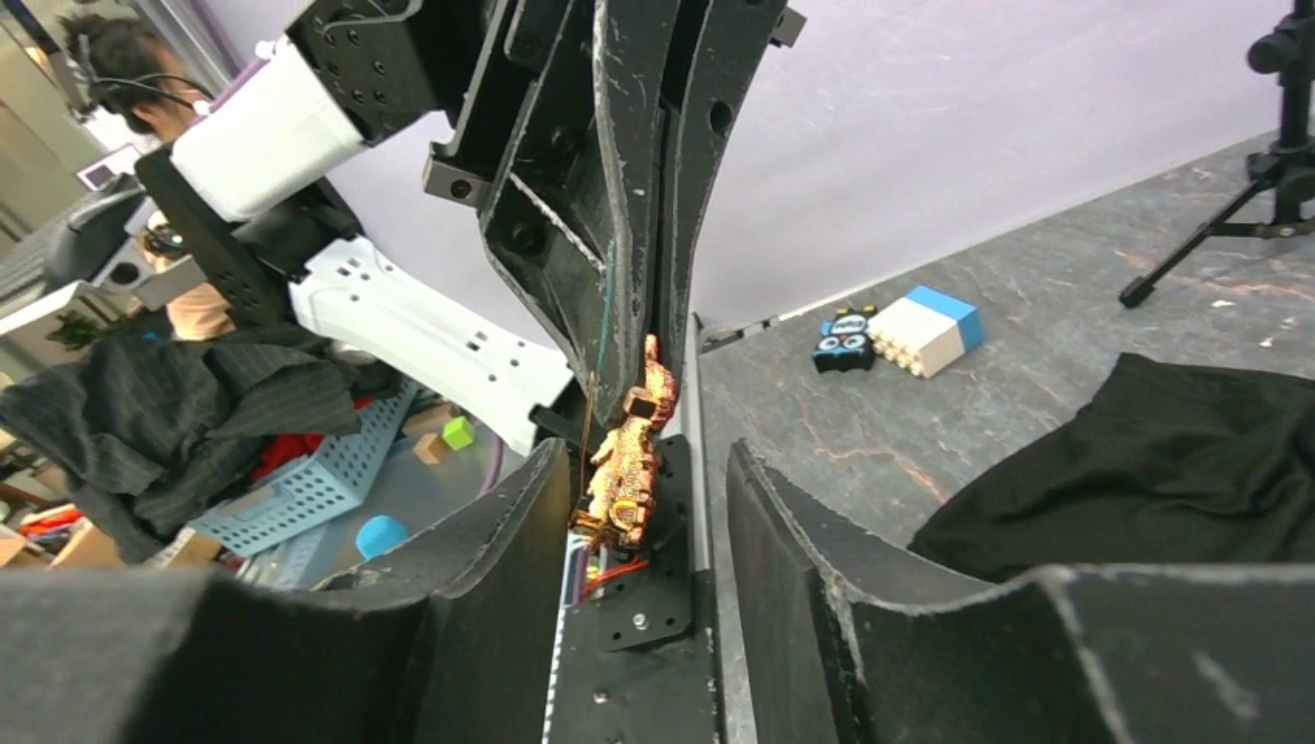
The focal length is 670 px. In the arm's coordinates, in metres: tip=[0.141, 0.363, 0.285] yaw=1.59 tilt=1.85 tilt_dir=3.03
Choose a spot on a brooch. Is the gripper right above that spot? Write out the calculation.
Brooch: pixel (625, 465)
Going straight down, the gripper lands at: (647, 449)
Offset right in the image: about -0.002 m
Offset up in the image: about -0.010 m
Image right, in the arm's axes = (cos(yaw), sin(yaw)) = (cos(1.59), sin(1.59)) = (-0.019, 1.000)
Image up, in the arm's axes = (-sin(yaw), cos(yaw)) = (-1.000, -0.019)
Move = offset right * image right + offset up * image up = -0.002 * (-0.019, 1.000) + (-0.010) * (-1.000, -0.019) = (0.010, -0.002) m
Target = tip + move = (0.141, 0.363) + (0.010, -0.002) = (0.151, 0.361) m
Distance to move = sqrt(0.010^2 + (-0.002)^2) = 0.010 m
Lined up (within 0.02 m)? 0.010 < 0.02, so yes
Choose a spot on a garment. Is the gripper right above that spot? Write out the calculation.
Garment: pixel (1146, 465)
Going straight down, the gripper lands at: (647, 449)
Offset right in the image: about 0.186 m
Offset up in the image: about 0.163 m (as if seen from straight overhead; perspective puts the point's pixel below the landing spot)
Image right, in the arm's axes = (cos(yaw), sin(yaw)) = (cos(1.59), sin(1.59)) = (-0.019, 1.000)
Image up, in the arm's axes = (-sin(yaw), cos(yaw)) = (-1.000, -0.019)
Move = offset right * image right + offset up * image up = 0.186 * (-0.019, 1.000) + 0.163 * (-1.000, -0.019) = (-0.167, 0.183) m
Target = tip + move = (0.141, 0.363) + (-0.167, 0.183) = (-0.026, 0.546) m
Distance to move = sqrt((-0.167)^2 + 0.183^2) = 0.248 m
Lined up (within 0.02 m)? 0.248 >= 0.02, so no
